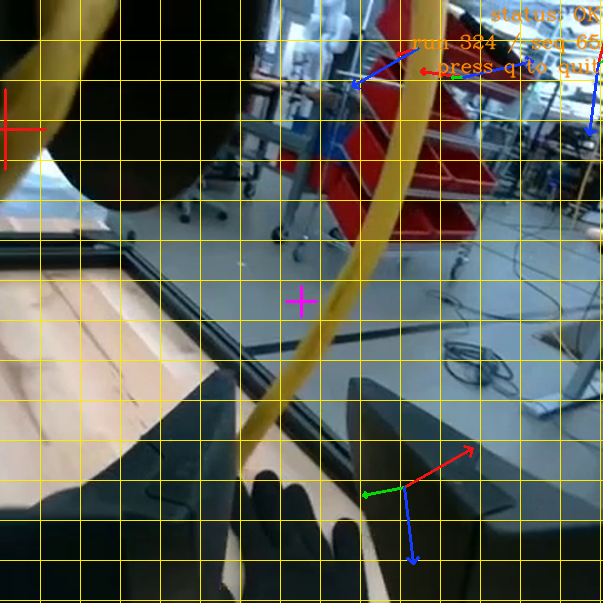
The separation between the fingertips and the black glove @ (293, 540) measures 25.1cm.
